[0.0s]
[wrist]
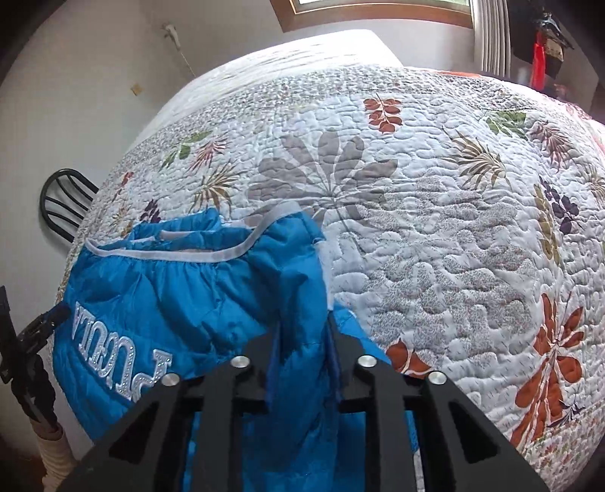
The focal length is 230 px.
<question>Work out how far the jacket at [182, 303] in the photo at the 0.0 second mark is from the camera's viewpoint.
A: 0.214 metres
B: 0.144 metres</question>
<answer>B</answer>
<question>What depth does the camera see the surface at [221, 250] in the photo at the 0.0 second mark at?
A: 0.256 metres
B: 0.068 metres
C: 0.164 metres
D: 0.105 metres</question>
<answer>C</answer>
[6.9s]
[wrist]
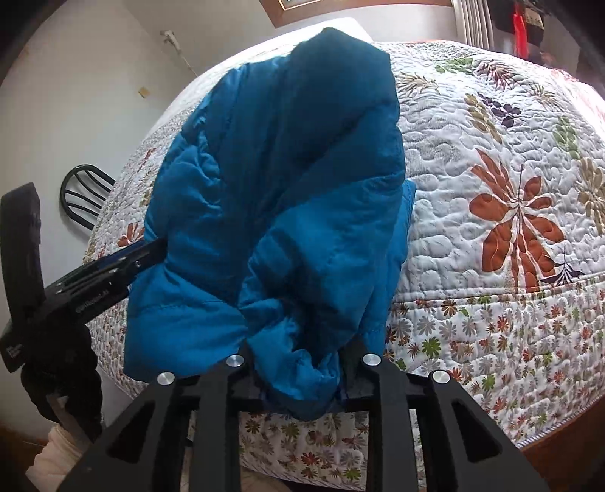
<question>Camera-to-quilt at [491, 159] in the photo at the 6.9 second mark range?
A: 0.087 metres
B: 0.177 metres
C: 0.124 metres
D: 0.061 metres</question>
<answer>B</answer>
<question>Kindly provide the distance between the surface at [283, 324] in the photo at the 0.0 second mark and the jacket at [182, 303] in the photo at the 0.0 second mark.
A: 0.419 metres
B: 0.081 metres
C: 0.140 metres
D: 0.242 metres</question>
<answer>B</answer>
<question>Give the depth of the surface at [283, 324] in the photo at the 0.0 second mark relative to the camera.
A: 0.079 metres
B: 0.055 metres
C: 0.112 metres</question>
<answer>C</answer>
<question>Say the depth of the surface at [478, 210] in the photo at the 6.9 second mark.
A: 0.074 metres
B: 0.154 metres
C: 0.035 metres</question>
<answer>B</answer>
